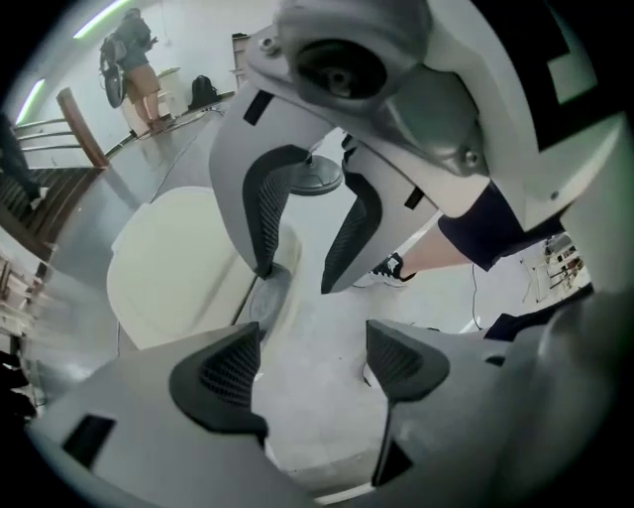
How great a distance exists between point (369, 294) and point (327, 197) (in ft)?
1.64

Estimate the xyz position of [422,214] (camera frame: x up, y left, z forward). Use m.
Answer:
(0.022, -0.066, 0.078)

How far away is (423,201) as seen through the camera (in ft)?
0.25

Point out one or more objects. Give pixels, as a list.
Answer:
- lid [174,267]

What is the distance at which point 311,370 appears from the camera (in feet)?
1.29

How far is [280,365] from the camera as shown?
1.289 ft

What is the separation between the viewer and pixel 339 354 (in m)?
0.42

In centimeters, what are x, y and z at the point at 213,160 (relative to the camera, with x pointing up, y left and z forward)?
(5.6, 6.2, 7.3)

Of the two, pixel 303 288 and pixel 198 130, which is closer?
pixel 303 288

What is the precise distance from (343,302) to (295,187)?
0.58 metres

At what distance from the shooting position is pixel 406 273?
0.43m

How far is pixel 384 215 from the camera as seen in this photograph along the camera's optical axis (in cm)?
8.3

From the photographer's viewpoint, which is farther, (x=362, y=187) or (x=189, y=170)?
(x=189, y=170)

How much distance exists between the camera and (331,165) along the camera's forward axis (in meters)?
0.83

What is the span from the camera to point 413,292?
0.56m

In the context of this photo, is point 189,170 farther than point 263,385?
Yes

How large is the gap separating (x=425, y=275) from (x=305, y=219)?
61.5 cm

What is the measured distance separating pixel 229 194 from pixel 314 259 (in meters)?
0.50
